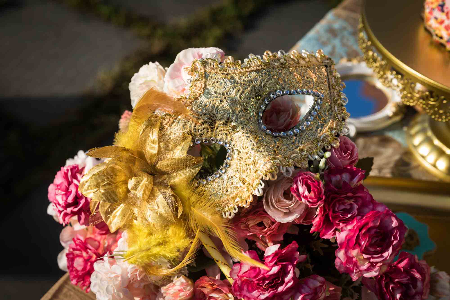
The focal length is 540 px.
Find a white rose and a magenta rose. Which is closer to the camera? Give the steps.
White rose: at (146, 80), depth ≈ 49.3 cm
Magenta rose: at (343, 210), depth ≈ 42.9 cm
Depths: 42.9 < 49.3
Closer to the camera: magenta rose
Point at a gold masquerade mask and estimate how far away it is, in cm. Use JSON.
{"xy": [244, 126], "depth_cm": 45.6}
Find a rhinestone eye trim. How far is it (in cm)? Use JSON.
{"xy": [306, 117], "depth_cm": 47.2}
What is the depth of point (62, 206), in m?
0.497
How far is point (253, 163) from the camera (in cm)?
44.5
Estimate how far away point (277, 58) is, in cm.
47.2
